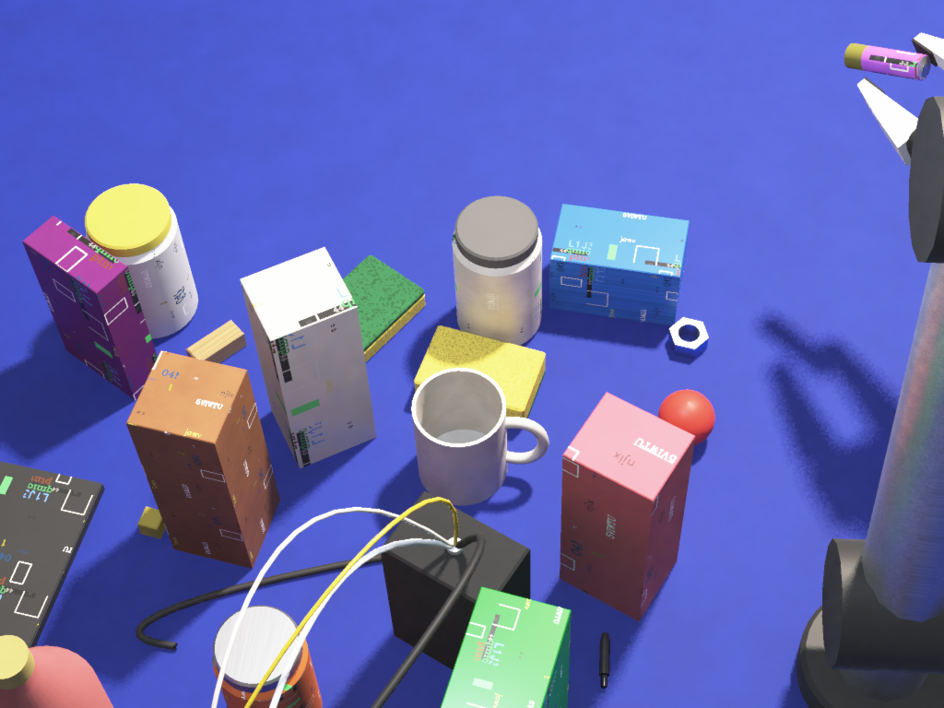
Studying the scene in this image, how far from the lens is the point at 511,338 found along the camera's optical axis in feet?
4.989

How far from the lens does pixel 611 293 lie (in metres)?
1.526

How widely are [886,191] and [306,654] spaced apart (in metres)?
0.767

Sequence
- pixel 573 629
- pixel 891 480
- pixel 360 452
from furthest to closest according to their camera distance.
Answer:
pixel 360 452
pixel 573 629
pixel 891 480

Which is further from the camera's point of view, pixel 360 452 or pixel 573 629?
pixel 360 452

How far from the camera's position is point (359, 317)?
1.536 meters

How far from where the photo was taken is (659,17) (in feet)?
5.854

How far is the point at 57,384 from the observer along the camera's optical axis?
1.533 m

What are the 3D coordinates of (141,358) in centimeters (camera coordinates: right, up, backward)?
(-29.9, -0.4, -149.1)

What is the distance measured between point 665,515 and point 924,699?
0.252 meters

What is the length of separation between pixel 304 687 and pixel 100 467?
1.109 feet

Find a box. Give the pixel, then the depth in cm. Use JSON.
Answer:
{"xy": [206, 457], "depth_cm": 127.1}

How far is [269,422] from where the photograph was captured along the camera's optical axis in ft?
4.926

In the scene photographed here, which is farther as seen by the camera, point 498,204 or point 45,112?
point 45,112

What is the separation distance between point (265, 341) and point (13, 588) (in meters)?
0.312

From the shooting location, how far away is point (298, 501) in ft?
4.768

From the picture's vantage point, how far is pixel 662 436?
1241 millimetres

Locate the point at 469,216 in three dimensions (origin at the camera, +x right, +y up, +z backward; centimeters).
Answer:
(-0.2, 12.2, -145.5)
